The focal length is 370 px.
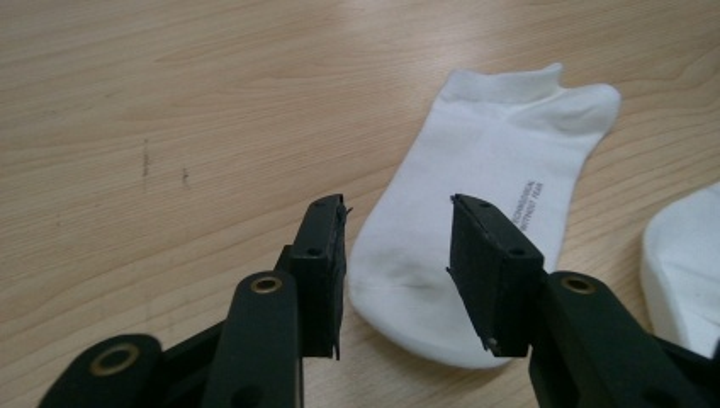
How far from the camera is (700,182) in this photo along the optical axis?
0.566ft

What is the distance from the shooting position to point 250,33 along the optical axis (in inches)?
10.42

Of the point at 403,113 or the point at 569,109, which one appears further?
the point at 403,113

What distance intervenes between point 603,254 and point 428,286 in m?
0.08

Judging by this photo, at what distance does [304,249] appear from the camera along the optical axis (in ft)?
0.25

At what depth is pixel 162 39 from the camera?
0.870 ft

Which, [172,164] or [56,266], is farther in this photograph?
[172,164]

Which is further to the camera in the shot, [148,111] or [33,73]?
[33,73]

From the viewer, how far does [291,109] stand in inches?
8.49

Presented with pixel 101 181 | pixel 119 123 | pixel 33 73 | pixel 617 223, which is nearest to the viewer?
pixel 617 223

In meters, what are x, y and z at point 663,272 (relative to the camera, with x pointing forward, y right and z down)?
(0.139, 0.116, 0.026)

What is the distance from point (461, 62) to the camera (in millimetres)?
234

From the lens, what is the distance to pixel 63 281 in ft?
0.52

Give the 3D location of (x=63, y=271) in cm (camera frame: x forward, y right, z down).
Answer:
(16.2, -13.1, 3.0)

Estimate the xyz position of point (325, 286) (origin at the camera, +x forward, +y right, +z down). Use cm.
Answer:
(7.6, -0.7, 1.7)

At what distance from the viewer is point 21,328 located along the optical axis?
0.485ft

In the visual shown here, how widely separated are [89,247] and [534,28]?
296 millimetres

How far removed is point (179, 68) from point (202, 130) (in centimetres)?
6.7

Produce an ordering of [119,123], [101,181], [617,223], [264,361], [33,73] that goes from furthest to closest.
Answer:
[33,73], [119,123], [101,181], [617,223], [264,361]

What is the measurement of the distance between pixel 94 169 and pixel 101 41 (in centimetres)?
13.3

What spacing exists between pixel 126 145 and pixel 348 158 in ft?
0.41

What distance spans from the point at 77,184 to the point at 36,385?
0.322 feet

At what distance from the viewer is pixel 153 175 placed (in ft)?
0.63
